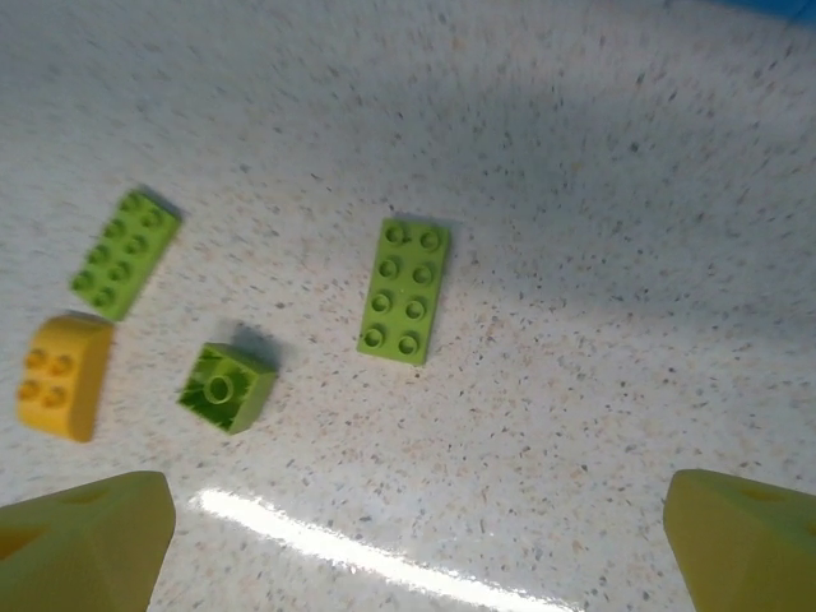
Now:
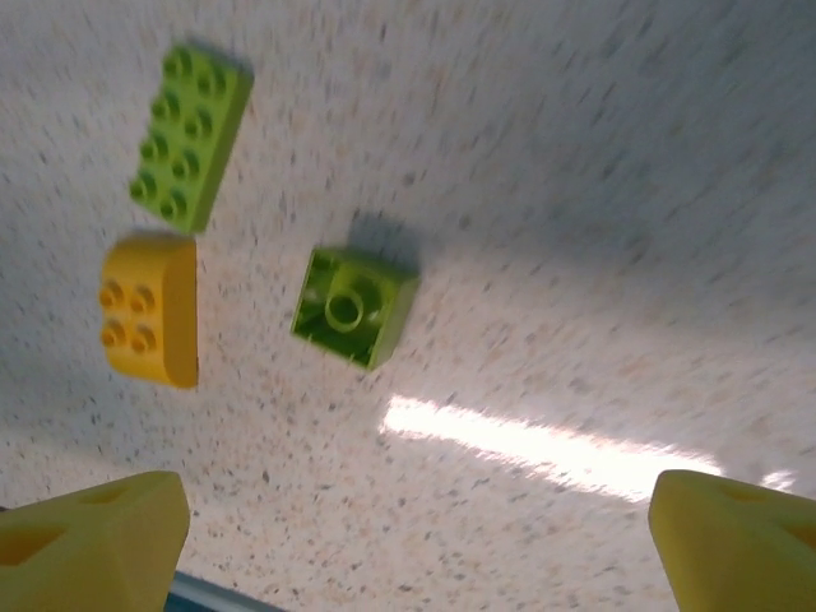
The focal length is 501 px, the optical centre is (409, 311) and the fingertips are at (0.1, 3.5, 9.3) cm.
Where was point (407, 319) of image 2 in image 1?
[266, 402]
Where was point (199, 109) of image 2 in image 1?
[139, 234]
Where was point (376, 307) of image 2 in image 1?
[242, 390]
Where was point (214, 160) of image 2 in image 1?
[143, 271]
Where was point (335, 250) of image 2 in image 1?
[222, 346]
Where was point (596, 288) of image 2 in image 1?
[392, 392]
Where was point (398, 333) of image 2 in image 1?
[258, 411]
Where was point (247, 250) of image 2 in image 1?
[156, 339]
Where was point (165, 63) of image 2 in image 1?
[120, 201]
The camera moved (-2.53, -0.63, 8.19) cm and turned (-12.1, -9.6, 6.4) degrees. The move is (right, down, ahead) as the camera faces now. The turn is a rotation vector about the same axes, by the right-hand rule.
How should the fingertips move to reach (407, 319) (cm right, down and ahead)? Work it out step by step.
In image 1: (266, 402)
Lens distortion: small
With the camera's turn undone = (266, 402) rotated by (12.1, 9.6, -6.4) degrees = (360, 304)
Shift in x = 360 − 407 = -47 px
Pixels from centre = 360 − 409 = -49 px
Depth = (focal length × move right − pixels from centre × move ahead) ÷ shift = (501 × (-2.53) − (-49) × 8.19) ÷ (-47) = (-1267.53 − (-401.31)) ÷ (-47) = -866.22 ÷ (-47) = 18.4 cm
Right of the camera = (x − centre x) × depth ÷ focal length = (407 − 409) × 18.4 ÷ 501 = -0.1 cm
Down from the camera = (y − centre y) × depth ÷ focal length = (319 − 311) × 18.4 ÷ 501 = 0.3 cm
From the fingertips = (right, down, depth) − fingertips = (-0.1, 0.3, 18.4) − (0.1, 3.5, 9.3) = (-0.2, -3.2, 9.1) cm
Between the fingers? no
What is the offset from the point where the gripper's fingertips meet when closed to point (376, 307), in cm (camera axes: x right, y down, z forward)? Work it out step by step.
In image 1: (242, 390)
Lens distortion: small
With the camera's turn undone = (242, 390) rotated by (12.1, 9.6, -6.4) degrees = (336, 295)
Shift in x = 336 − 376 = -40 px
Pixels from centre = 336 − 409 = -73 px
Depth = (focal length × move right − pixels from centre × move ahead) ÷ shift = (501 × (-2.53) − (-73) × 8.19) ÷ (-40) = (-1267.53 − (-597.87)) ÷ (-40) = -669.66 ÷ (-40) = 16.7 cm
Right of the camera = (x − centre x) × depth ÷ focal length = (376 − 409) × 16.7 ÷ 501 = -1.1 cm
Down from the camera = (y − centre y) × depth ÷ focal length = (307 − 311) × 16.7 ÷ 501 = -0.1 cm
From the fingertips = (right, down, depth) − fingertips = (-1.1, -0.1, 16.7) − (0.1, 3.5, 9.3) = (-1.2, -3.6, 7.4) cm
Between the fingers? no
